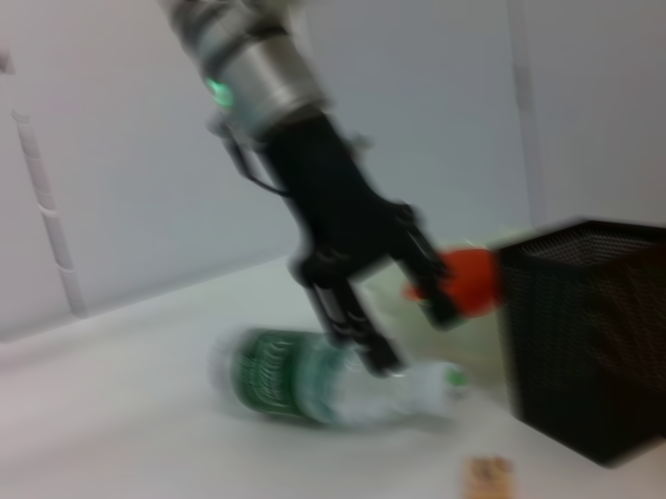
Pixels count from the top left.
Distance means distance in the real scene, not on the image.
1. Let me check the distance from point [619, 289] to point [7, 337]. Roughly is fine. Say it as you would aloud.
Seventy-seven centimetres.
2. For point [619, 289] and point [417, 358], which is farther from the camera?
Point [417, 358].
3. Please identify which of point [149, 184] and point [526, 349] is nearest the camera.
Point [526, 349].
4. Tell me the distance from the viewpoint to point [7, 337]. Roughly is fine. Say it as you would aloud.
Eighty-two centimetres.
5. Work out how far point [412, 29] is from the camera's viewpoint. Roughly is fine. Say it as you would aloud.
Seventy-five centimetres.
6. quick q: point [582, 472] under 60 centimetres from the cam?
Yes.
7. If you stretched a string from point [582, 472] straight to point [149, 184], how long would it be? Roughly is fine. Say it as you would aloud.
Seventy-one centimetres.
